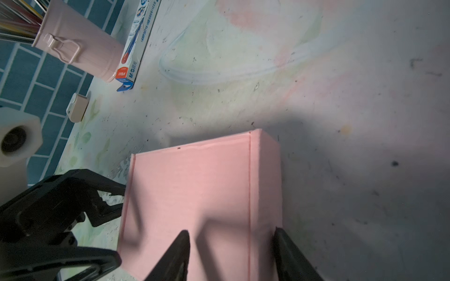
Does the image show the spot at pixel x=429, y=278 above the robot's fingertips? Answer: no
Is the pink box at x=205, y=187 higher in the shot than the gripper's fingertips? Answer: yes
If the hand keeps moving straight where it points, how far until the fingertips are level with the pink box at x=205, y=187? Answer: 0.8 inches
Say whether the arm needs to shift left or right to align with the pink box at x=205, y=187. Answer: left
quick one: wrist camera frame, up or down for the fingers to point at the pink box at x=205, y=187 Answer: up
